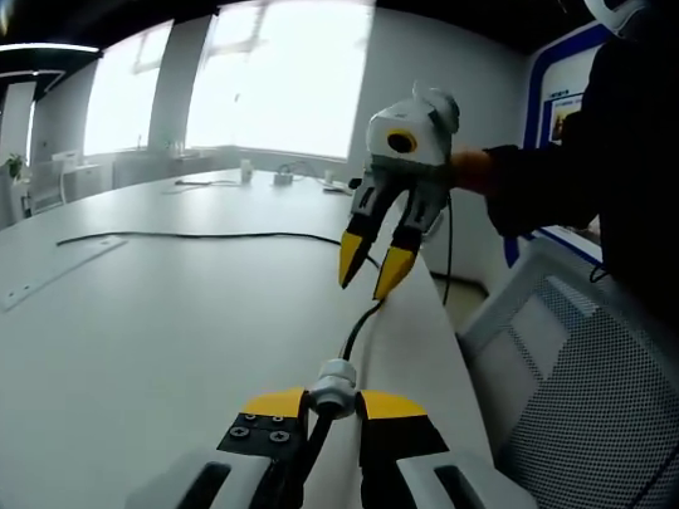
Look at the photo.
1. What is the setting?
A bright office or meeting room
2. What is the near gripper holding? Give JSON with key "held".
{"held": "a grey-white fitting with a black cable through it"}
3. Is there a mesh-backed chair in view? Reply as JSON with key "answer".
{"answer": "yes"}
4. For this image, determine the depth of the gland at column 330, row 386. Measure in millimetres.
107
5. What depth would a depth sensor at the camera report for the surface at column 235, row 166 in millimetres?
2404
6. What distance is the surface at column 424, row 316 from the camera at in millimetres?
343
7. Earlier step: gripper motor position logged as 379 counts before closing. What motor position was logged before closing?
379 counts
